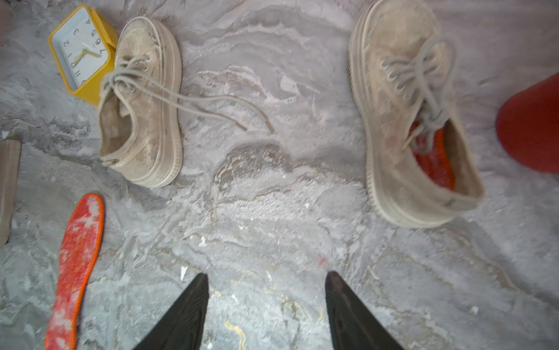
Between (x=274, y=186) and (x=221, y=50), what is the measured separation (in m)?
0.23

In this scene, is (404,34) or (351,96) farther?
(351,96)

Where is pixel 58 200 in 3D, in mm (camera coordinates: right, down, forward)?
(-376, 48, 350)

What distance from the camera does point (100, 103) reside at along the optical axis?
0.25 meters

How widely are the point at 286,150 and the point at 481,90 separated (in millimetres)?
246

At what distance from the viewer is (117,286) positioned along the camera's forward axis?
301 millimetres

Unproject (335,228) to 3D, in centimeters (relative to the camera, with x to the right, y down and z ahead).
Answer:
(8.6, 6.6, 24.9)

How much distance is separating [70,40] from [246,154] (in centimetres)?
38.0

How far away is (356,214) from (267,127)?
0.536 ft

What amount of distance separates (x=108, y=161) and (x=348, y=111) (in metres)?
0.31

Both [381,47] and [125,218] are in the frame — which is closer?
[381,47]

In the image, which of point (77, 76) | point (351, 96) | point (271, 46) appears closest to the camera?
point (351, 96)

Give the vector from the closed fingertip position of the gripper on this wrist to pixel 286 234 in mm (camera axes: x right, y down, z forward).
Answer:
(24, 26, 165)

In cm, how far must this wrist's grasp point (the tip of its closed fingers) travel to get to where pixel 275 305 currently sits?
18.9

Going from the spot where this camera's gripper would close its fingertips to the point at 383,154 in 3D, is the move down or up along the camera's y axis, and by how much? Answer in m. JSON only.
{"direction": "up", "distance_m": 0.069}

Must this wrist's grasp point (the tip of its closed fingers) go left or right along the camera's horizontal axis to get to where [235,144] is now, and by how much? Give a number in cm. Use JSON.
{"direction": "left", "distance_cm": 5.1}

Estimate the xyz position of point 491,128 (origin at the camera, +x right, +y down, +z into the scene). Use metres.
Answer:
(0.263, -0.048, 0.229)

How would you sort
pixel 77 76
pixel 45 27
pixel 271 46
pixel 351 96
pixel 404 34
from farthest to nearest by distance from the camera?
pixel 45 27 > pixel 77 76 > pixel 271 46 > pixel 351 96 > pixel 404 34

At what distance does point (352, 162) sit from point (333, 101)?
3.33 inches

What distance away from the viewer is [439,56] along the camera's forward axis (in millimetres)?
209

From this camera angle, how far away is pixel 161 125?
0.27 metres

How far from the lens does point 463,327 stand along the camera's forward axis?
0.21 metres

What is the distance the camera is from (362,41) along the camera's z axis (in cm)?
23.5

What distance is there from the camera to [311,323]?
23.9 centimetres

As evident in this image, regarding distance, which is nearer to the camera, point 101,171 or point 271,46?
point 271,46

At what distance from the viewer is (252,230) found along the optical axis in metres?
0.27

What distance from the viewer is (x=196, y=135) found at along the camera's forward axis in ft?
1.02
